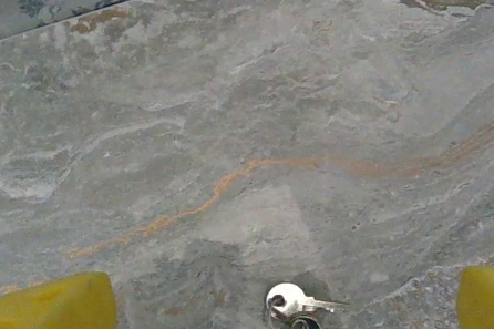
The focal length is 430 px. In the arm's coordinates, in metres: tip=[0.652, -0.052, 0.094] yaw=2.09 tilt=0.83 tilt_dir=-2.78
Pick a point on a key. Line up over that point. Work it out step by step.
Key: at (286, 298)
Where the gripper would land: (256, 293)
Gap right in the picture ~ 0.011 m
Gap up in the picture ~ -0.001 m
Picture right, in the arm's axes = (cos(yaw), sin(yaw)) = (cos(2.09), sin(2.09)) = (-0.496, 0.868)
Picture up, in the arm's axes = (-sin(yaw), cos(yaw)) = (-0.868, -0.496)
Move = gap right * picture right + gap up * picture up = 0.011 * (-0.496, 0.868) + (-0.001) * (-0.868, -0.496) = (-0.005, 0.010) m
Target = tip + move = (0.652, -0.052) + (-0.005, 0.010) = (0.647, -0.042) m
Distance to move = sqrt((-0.005)**2 + 0.010**2) = 0.011 m
Lined up before moving (within 0.02 m)? 0.011 < 0.02, so yes
